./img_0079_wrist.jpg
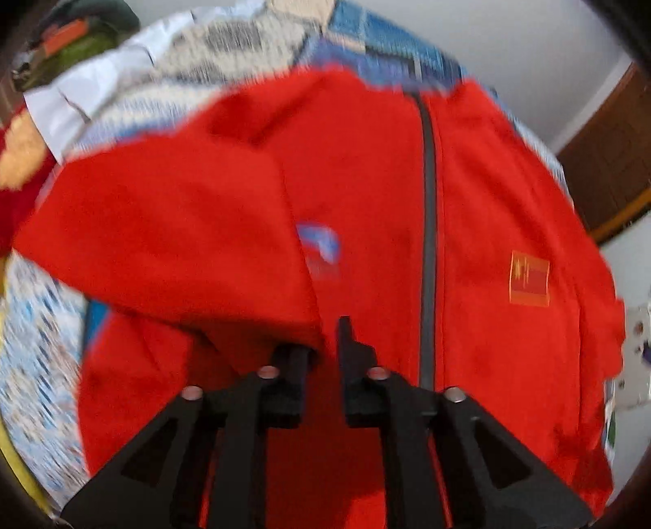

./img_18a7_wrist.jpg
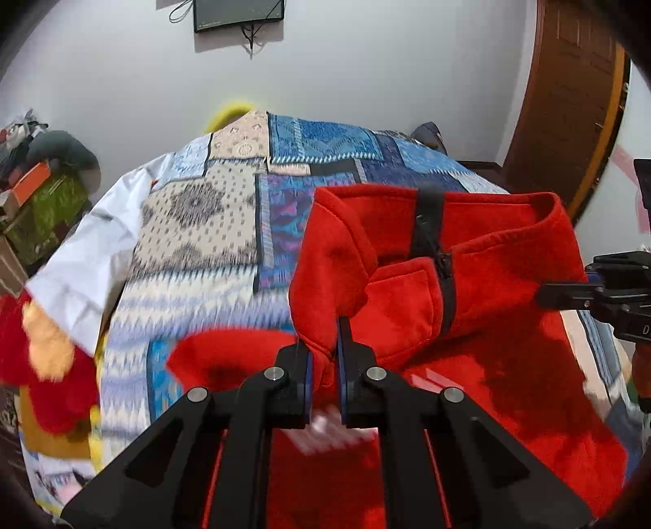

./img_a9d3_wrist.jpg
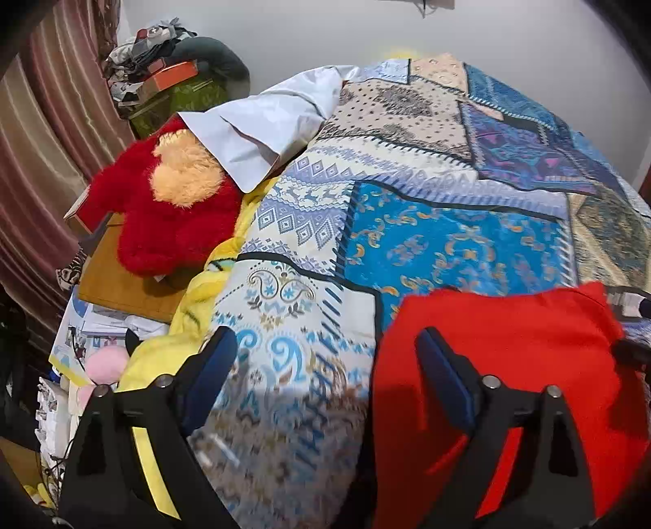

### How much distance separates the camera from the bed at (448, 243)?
Estimated at 22.6 cm.

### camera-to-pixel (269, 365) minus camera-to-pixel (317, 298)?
Approximately -3.2 cm.

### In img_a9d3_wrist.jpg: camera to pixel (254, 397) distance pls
Close to 12.4 cm.

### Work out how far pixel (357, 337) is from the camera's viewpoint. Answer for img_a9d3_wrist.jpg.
It's roughly 15.7 cm from the lens.

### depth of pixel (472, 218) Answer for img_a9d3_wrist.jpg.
That's 22.7 cm.

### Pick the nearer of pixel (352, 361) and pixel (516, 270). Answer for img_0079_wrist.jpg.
Pixel (352, 361) is the nearer one.

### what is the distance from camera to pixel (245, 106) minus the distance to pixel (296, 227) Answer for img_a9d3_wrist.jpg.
By about 15.2 cm.

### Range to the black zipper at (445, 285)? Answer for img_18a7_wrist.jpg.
I'd say 14.5 cm.

